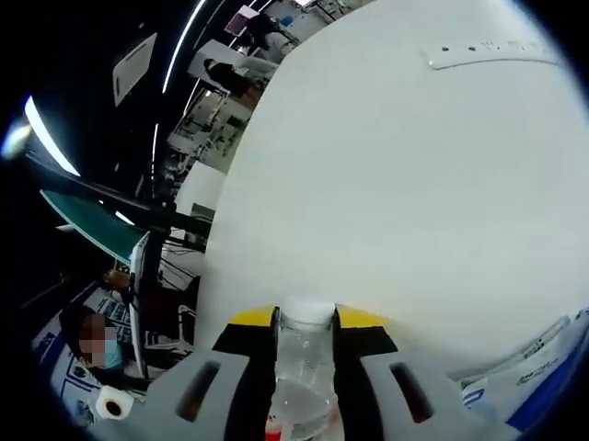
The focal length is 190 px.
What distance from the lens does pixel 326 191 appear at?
172mm

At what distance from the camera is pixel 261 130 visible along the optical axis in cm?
36.5

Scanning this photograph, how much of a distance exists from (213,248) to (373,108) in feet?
1.159

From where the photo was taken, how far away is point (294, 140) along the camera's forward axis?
247 millimetres

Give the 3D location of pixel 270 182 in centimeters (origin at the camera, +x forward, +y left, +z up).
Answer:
(25.8, 4.6, 5.6)

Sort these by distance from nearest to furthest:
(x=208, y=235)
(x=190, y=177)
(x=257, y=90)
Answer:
(x=208, y=235) < (x=190, y=177) < (x=257, y=90)

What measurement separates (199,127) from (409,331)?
5.603 metres

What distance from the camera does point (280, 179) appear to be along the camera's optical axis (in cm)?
23.9

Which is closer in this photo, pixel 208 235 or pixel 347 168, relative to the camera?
pixel 347 168

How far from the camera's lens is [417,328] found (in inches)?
3.30

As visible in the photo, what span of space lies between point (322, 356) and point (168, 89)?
603.6cm

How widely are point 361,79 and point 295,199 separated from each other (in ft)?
0.574

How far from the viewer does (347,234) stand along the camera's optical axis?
142 millimetres

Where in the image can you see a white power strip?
(492, 55)

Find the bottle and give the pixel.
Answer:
[301,382]

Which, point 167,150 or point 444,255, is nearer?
point 444,255

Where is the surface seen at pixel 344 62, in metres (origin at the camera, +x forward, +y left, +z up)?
(0.229, -0.066, 0.263)

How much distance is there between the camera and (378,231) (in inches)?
4.87

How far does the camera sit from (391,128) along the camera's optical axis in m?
0.137
